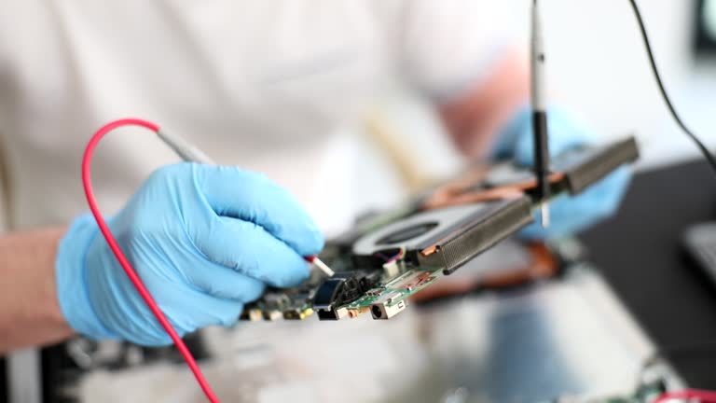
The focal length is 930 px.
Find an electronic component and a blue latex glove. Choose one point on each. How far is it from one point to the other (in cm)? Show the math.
Electronic component: pixel (432, 239), depth ≈ 50.5 cm
Blue latex glove: pixel (185, 253), depth ≈ 54.2 cm
Gap across the image ≈ 14.2 cm
Depth gap = 54.2 - 50.5 = 3.7 cm
Total distance = √(gap across the image² + depth gap²) = √(14.2² + 3.7²) = 14.7 cm
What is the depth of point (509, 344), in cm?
67.8
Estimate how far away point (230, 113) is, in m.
0.80
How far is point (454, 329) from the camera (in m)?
0.70
